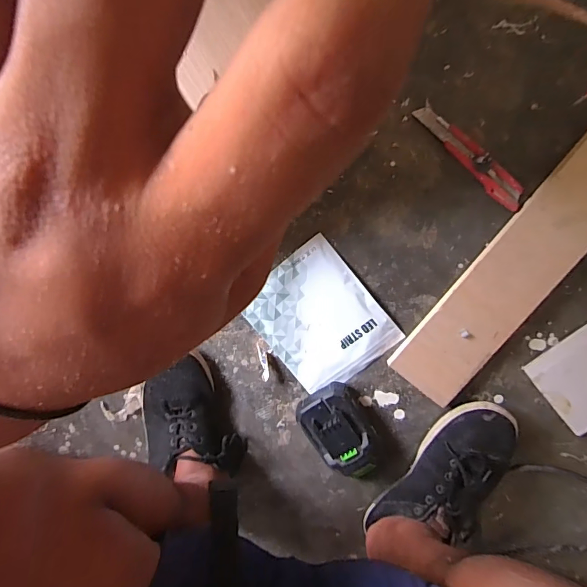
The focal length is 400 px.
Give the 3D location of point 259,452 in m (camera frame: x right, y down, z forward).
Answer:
(-0.050, 0.235, 0.620)

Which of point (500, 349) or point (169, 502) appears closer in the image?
point (169, 502)

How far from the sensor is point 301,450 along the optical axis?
61.5 centimetres

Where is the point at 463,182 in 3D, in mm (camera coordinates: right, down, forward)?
(225, -148, 525)

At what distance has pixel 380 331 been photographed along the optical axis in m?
0.559

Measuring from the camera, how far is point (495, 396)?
1.886ft

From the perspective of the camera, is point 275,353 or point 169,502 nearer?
point 169,502

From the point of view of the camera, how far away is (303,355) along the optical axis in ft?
1.915

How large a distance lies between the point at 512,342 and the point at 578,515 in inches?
10.50

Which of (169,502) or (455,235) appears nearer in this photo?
(169,502)

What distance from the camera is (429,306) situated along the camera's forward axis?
1.822ft

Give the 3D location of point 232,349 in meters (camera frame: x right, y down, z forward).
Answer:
(-0.089, 0.080, 0.593)

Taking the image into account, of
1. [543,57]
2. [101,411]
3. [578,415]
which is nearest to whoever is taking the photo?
[543,57]

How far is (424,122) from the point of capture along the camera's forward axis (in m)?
0.507

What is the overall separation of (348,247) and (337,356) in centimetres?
15.5

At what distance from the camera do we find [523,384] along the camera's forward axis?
56.1 centimetres

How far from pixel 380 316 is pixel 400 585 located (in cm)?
28.7

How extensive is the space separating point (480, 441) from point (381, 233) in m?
0.298

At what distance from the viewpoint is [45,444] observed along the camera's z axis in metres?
0.641

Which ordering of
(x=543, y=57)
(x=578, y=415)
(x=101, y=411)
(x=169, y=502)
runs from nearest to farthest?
(x=169, y=502) < (x=543, y=57) < (x=578, y=415) < (x=101, y=411)

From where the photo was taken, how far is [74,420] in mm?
638

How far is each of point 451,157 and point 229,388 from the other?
448 millimetres

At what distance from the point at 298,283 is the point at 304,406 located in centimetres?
17.0
